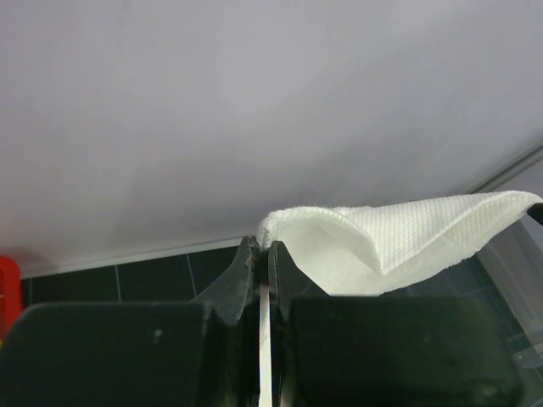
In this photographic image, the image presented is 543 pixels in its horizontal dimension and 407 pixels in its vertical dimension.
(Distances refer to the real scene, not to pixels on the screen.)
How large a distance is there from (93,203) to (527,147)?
812mm

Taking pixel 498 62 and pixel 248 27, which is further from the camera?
pixel 498 62

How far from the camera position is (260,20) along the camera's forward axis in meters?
0.253

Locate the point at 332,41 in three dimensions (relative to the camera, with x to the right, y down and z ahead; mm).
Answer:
(53, -145, 292)

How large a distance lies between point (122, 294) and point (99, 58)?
1.113 ft

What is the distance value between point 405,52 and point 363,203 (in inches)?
14.36

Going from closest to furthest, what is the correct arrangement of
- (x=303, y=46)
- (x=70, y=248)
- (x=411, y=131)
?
(x=303, y=46) → (x=70, y=248) → (x=411, y=131)

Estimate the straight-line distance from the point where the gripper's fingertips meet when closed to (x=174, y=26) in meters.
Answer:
0.182

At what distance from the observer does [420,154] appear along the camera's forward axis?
555mm

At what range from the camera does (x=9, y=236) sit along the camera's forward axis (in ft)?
1.239

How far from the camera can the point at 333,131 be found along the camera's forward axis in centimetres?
41.3

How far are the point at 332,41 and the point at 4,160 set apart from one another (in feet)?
1.002

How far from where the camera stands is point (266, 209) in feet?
1.748

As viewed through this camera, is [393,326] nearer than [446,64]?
Yes

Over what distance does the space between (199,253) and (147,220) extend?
0.414 ft

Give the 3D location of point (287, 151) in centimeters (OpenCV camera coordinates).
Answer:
(1.9, -6.7, 41.6)

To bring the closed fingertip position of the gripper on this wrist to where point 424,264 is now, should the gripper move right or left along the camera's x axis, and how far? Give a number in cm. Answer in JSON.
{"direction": "right", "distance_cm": 14.2}

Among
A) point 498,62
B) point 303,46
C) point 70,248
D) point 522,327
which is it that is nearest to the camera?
point 303,46

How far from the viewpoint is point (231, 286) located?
0.090 m

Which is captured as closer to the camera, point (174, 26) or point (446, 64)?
point (174, 26)

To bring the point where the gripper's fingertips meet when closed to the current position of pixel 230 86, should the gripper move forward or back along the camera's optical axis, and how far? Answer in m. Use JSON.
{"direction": "forward", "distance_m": 0.149}

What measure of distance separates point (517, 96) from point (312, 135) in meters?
0.337

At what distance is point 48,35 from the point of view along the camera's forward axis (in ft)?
0.702

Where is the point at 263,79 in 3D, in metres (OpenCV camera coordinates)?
(-0.008, -0.115, 0.304)

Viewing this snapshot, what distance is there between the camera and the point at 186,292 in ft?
1.644

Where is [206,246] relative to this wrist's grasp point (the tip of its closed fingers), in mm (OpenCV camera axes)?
(-106, 50, 405)

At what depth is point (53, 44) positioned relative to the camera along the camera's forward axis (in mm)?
220
